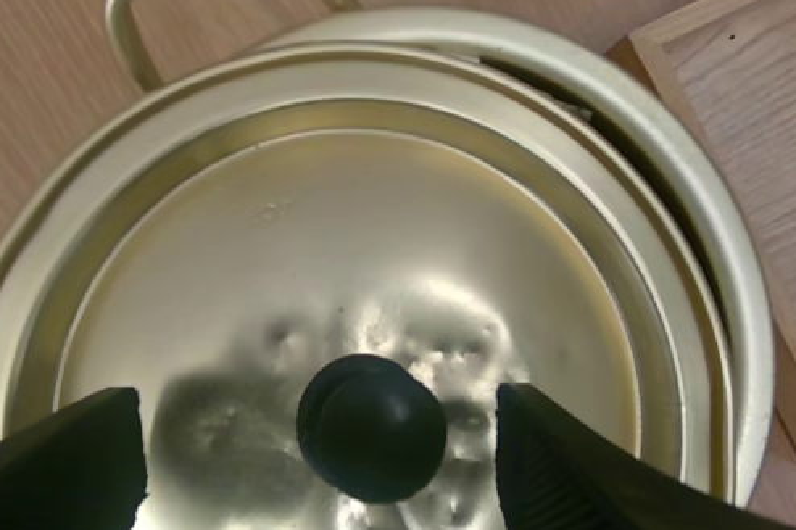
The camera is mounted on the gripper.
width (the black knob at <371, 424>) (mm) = 30
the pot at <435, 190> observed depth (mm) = 150
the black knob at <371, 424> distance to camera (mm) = 117
